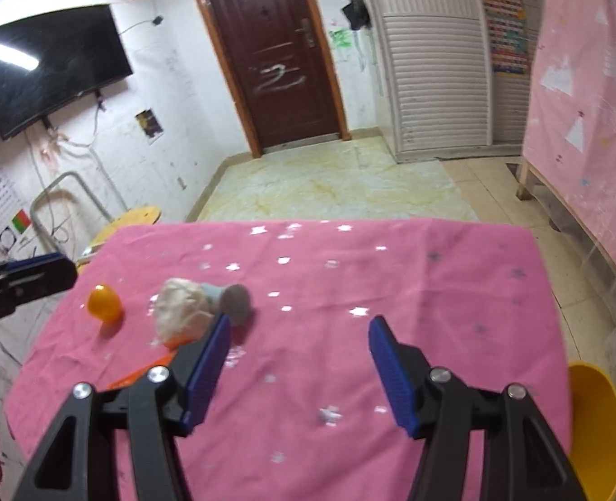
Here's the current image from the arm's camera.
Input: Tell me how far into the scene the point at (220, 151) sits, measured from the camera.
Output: 2.45 m
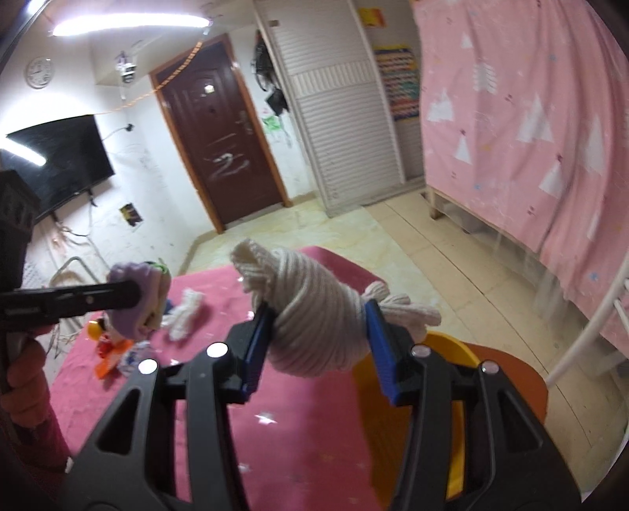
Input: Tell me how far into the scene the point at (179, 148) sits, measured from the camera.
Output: 2.04 m
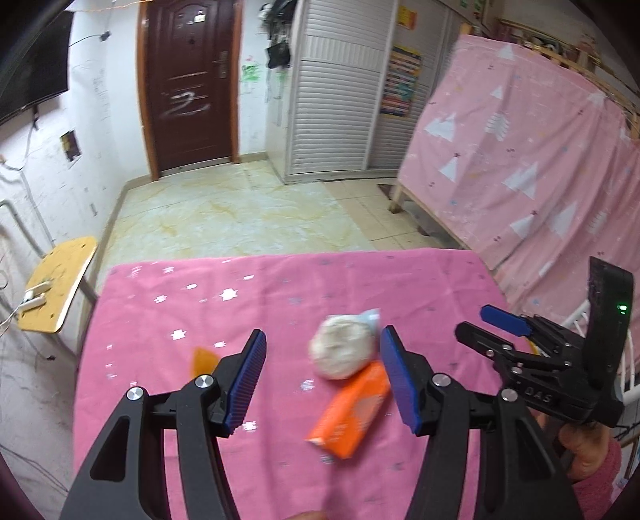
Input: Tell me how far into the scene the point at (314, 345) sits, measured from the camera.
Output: 0.21 m
